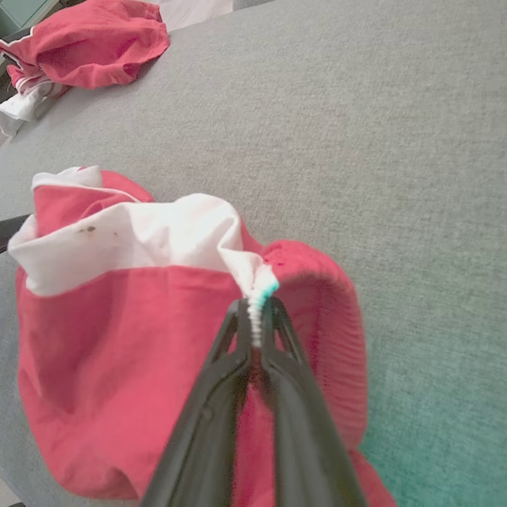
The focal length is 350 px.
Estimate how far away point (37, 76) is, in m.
0.406
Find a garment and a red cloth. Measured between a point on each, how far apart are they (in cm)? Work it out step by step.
Garment: pixel (136, 270), depth ≈ 15.2 cm
Red cloth: pixel (86, 48), depth ≈ 35.6 cm
Offset in the image plane ≈ 26.9 cm
Depth offset = 35.6 − 15.2 = 20.4 cm
Straight-line distance = √(offset in the image plane² + depth offset²) = √(26.9² + 20.4²) = 33.8 cm
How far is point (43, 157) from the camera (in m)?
0.359
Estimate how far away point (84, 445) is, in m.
0.152
